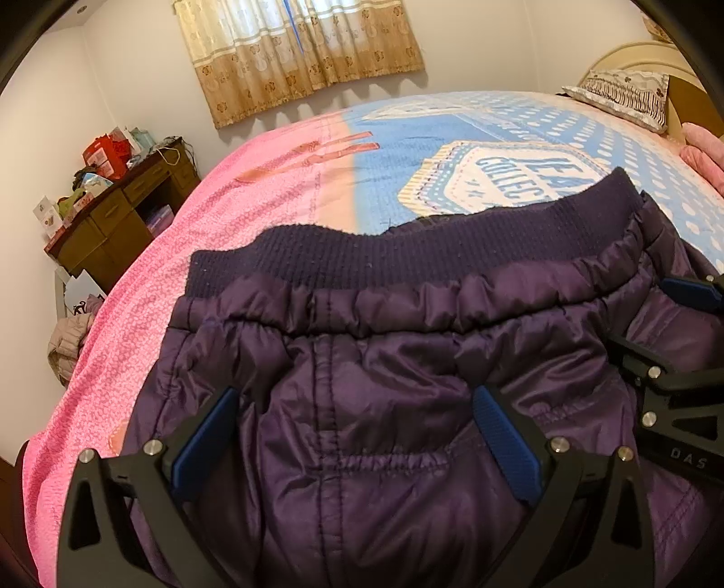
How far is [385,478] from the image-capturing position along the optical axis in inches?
3.64

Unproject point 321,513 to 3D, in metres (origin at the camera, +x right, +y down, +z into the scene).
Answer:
(-0.012, 0.075, 0.081)

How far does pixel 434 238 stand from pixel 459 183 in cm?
19.3

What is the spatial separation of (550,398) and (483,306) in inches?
2.24

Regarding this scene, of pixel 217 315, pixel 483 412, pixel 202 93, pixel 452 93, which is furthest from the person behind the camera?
pixel 202 93

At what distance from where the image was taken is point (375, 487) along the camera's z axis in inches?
3.51

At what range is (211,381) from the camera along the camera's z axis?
120 millimetres

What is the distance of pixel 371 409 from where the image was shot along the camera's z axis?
0.102 m

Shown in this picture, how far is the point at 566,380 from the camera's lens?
0.102 m

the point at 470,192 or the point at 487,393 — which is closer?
the point at 487,393

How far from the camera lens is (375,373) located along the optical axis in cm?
11.3

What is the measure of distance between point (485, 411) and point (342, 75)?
1.958 meters

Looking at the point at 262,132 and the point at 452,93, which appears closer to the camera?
the point at 452,93

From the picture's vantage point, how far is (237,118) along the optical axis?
145.8 centimetres

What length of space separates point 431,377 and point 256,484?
8.6 centimetres

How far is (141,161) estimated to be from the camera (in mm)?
1141

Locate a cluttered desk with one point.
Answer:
[118,213]

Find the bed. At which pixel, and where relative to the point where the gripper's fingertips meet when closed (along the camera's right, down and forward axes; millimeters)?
[281,190], offset (-97, -191, 210)

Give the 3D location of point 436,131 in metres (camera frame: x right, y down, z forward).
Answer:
(0.161, -0.344, 0.448)
